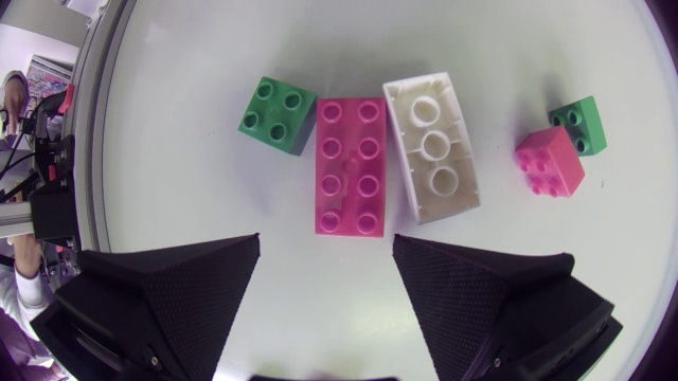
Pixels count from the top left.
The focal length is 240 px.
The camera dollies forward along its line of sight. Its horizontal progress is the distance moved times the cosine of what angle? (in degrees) 81°
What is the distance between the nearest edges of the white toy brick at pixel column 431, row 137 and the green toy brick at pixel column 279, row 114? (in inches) 1.3 in
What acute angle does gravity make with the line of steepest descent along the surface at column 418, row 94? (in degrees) 81°
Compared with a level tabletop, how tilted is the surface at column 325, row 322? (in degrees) 0°
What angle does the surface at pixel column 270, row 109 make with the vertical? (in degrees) 88°
